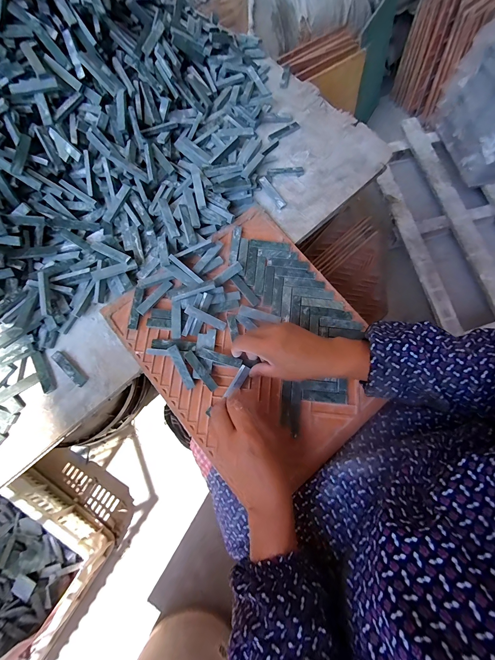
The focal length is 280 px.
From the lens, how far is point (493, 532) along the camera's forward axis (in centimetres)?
19.8

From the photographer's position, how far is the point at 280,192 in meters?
0.471

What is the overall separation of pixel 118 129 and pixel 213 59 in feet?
0.799

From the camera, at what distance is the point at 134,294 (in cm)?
40.6

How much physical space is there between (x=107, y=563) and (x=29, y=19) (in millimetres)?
1034

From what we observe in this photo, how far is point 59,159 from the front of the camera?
16.17 inches

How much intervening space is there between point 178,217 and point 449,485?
451 millimetres

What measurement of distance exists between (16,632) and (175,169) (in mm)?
939

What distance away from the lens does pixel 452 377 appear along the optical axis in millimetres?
299

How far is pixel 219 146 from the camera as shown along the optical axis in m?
0.485

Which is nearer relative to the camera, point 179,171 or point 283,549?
point 283,549

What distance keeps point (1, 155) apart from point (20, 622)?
0.866m

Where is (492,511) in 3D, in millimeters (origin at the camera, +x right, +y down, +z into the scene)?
(180, 134, 205)

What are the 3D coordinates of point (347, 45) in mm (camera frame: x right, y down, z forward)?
(274, -783, 770)

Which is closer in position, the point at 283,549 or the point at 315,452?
the point at 283,549

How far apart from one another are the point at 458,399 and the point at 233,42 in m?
0.710

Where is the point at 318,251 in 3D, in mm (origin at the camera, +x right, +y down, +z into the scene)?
(176, -195, 691)

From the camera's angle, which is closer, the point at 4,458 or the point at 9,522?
the point at 4,458

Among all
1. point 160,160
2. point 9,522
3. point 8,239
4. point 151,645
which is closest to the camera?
point 8,239

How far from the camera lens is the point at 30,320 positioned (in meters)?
0.386

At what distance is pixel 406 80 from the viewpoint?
3.482ft

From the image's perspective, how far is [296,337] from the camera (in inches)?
13.38

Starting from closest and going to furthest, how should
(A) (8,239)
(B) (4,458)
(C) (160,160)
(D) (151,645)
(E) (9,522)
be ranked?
(B) (4,458) → (A) (8,239) → (C) (160,160) → (D) (151,645) → (E) (9,522)
